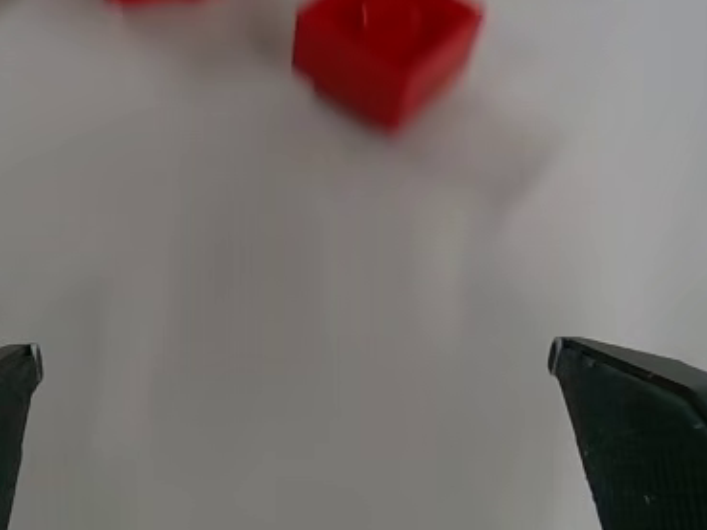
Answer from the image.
Operator: Does the red brick at x=389, y=31 fall at a range of less than 88 mm from the camera? Reply YES or NO.
Robot: NO
Operator: Calculate the distance from the spot at x=571, y=263 to the red brick at x=389, y=31.
Robot: approximately 71 mm
Operator: What is the distance between the spot at x=487, y=148 and the spot at x=485, y=310, measured point to point?
Robot: approximately 49 mm
